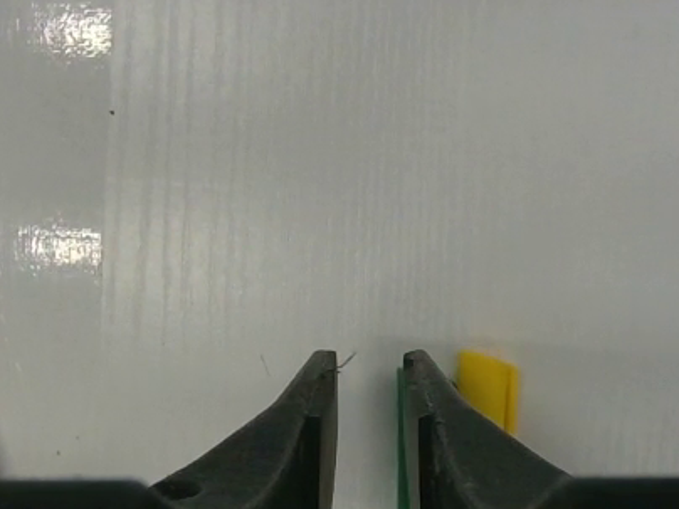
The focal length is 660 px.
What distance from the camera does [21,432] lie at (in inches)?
7.16

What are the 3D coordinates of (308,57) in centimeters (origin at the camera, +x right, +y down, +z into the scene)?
(-0.8, -4.9, 16.8)

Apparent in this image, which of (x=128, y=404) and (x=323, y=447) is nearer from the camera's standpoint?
(x=323, y=447)

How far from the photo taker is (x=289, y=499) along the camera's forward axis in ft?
0.24

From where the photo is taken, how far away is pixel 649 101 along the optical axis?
153 mm

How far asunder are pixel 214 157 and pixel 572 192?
9.0 centimetres

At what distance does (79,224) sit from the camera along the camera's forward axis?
7.04 inches

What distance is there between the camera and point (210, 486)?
7.5 centimetres

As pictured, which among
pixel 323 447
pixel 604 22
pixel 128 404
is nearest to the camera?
pixel 323 447

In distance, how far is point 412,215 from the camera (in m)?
0.16

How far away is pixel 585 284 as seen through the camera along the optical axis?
0.511 feet

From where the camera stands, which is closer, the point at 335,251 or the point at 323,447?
the point at 323,447

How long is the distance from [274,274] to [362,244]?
0.078 ft

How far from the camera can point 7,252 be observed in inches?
7.18

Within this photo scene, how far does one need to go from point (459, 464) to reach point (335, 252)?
0.09m

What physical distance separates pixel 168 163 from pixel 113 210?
2.0cm

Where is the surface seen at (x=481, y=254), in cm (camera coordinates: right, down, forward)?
(3.5, 0.0, 16.0)

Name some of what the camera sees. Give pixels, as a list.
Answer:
- green cap [402,471]
